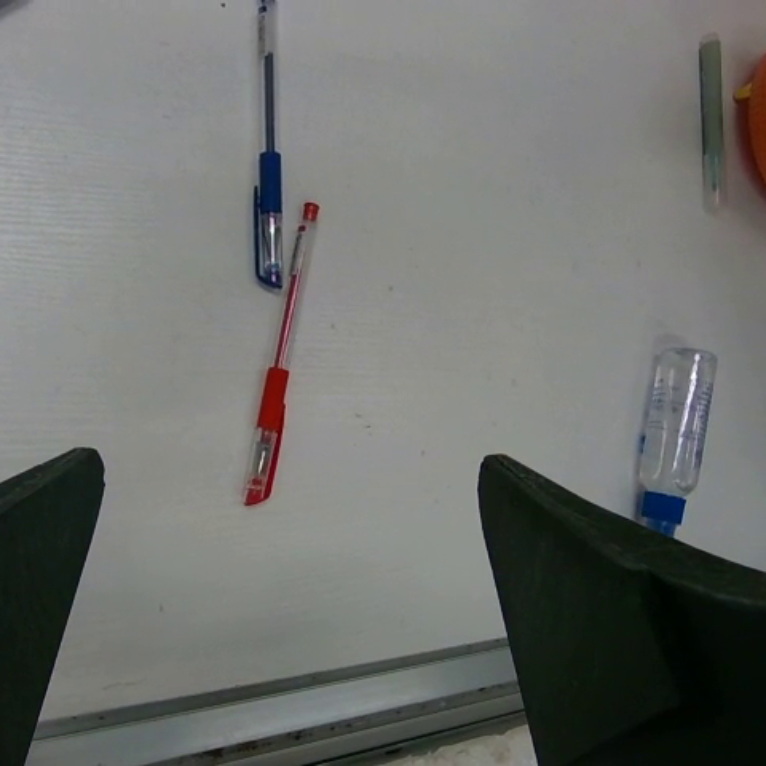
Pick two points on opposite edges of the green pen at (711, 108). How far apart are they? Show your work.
Actual size ~ 12.0 cm
Edge pixels: (709, 34), (715, 209)
Apparent size = sqrt((715 - 709)**2 + (209 - 34)**2) = 175 px
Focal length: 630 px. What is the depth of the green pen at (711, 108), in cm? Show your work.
Depth = focal length * actual size / apparent size = 630 * 12.0 / 175 = 43.2 cm
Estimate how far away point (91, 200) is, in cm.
27.1
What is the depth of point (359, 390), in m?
0.317
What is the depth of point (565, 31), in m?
0.374
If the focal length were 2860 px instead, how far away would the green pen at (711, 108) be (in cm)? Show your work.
Depth = focal length * actual size / apparent size = 2860 * 12.0 / 175 = 196.1 cm
